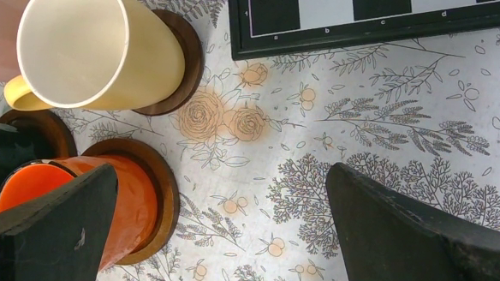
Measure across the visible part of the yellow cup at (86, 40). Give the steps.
True size ≈ 11.1 cm
Edges: (17, 36), (181, 46)
Size in pixels = √((181 − 17)² + (46 − 36)²) = 164 px
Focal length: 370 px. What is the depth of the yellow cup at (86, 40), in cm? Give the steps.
Distance = focal length × true size ÷ size in pixels = 370 × 11.1 ÷ 164 = 25.0 cm
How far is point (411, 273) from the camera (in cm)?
8.3
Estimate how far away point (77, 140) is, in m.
0.35
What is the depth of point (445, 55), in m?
0.25
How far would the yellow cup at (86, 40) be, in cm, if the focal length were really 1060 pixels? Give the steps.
Distance = focal length × true size ÷ size in pixels = 1060 × 11.1 ÷ 164 = 71.7 cm
